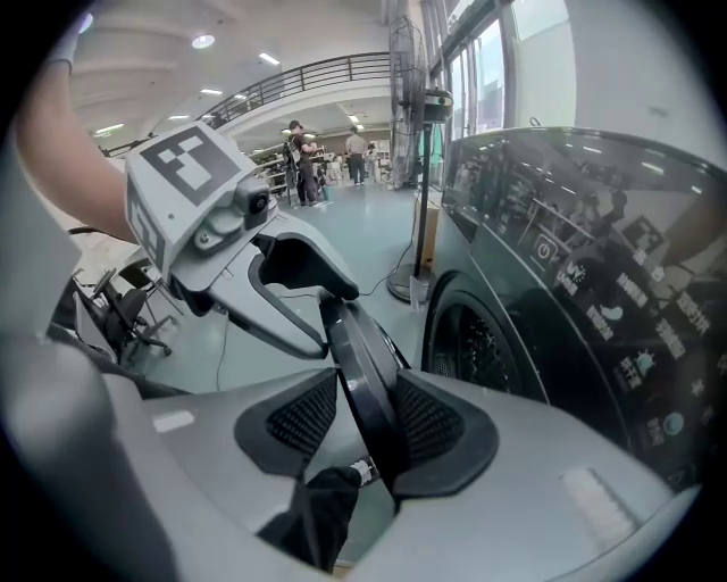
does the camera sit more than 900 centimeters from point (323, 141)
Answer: nope
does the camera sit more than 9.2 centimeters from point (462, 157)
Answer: yep
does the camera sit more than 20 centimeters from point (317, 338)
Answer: nope
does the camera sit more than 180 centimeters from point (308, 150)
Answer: yep
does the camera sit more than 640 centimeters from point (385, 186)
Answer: nope
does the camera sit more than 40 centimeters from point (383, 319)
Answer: yep
